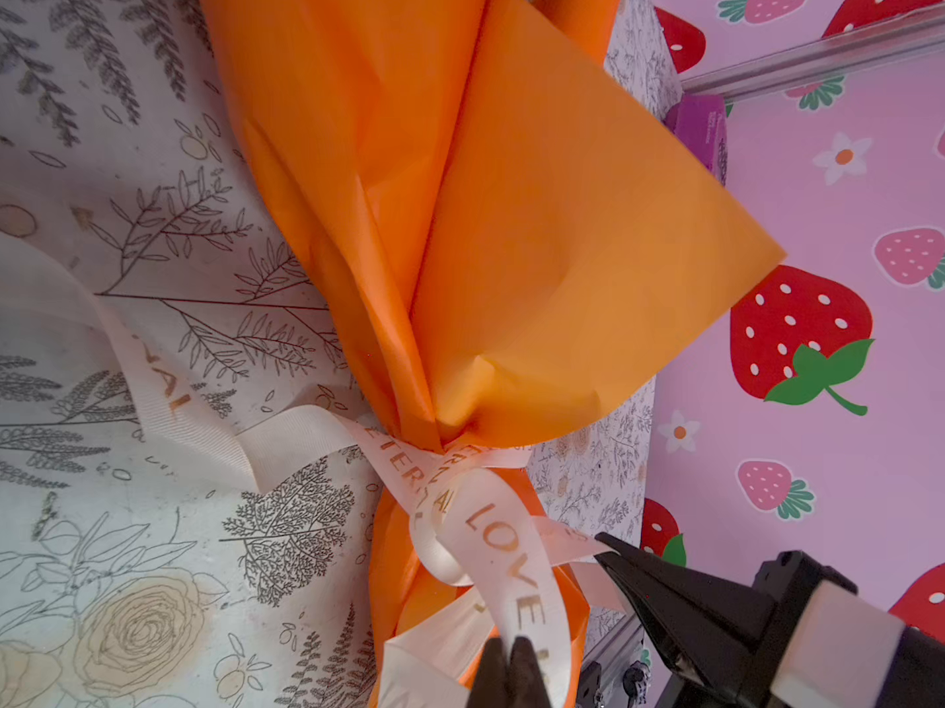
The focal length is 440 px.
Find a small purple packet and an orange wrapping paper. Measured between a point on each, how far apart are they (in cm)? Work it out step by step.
Small purple packet: at (706, 131), depth ≈ 52.7 cm
Orange wrapping paper: at (521, 244), depth ≈ 15.4 cm
Difference in the image plane ≈ 34.4 cm
Depth difference = 52.7 - 15.4 = 37.3 cm
Distance = √(difference in the image plane² + depth difference²) = √(34.4² + 37.3²) = 50.7 cm
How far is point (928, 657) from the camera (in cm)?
11.8
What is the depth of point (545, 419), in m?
0.17
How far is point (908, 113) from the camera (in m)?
0.55
